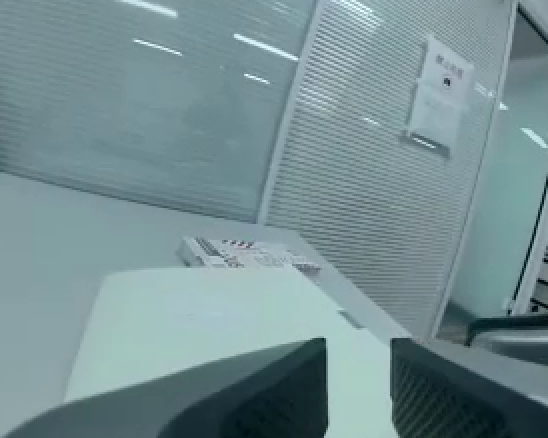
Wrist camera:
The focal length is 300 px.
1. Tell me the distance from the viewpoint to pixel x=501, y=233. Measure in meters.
About 1.641m
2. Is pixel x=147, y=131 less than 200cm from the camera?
Yes
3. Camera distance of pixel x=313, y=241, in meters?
About 1.188m
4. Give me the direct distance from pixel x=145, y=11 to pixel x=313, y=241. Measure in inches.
About 39.3in
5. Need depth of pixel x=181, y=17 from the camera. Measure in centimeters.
About 87.0cm
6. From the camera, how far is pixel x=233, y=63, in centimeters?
About 94.8cm
